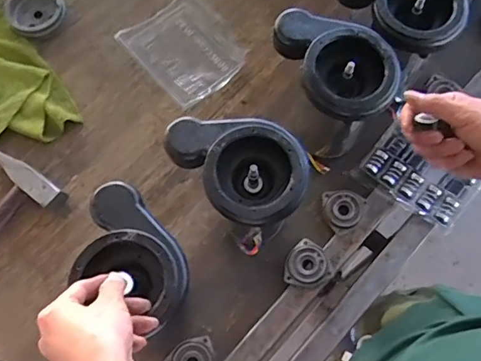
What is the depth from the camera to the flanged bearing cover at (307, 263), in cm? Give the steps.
Edges: (306, 238), (306, 288)
Actual size across the view ≈ 7.1 cm
Size in the image = 288 − 238 = 50 px
Focal length ≈ 480 px
Distance = focal length × actual size ÷ size in the image = 480 × 7.1 ÷ 50 = 68.2 cm
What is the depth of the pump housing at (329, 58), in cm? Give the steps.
Edges: (276, 51), (395, 52)
Actual size across the view ≈ 14.9 cm
Size in the image = √((395 − 276)² + (52 − 51)²) = 119 px
Distance = focal length × actual size ÷ size in the image = 480 × 14.9 ÷ 119 = 60.1 cm
